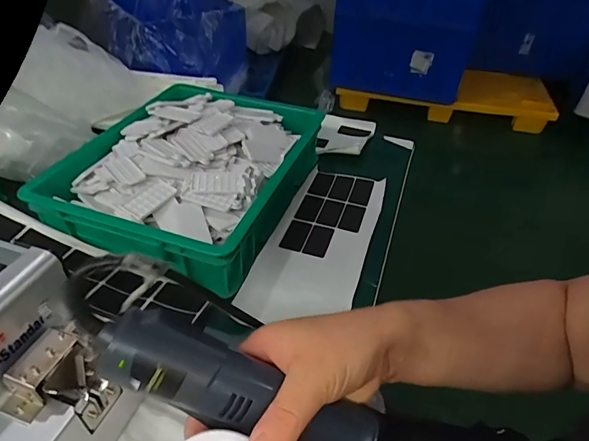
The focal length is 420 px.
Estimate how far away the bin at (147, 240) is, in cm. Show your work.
Edge pixels: (18, 188), (245, 278)
Real span ~ 33.3 cm
Apparent span = sqrt((245 - 18)**2 + (278 - 188)**2) = 244 px
Depth = focal length * real span / apparent span = 420 * 33.3 / 244 = 57.3 cm
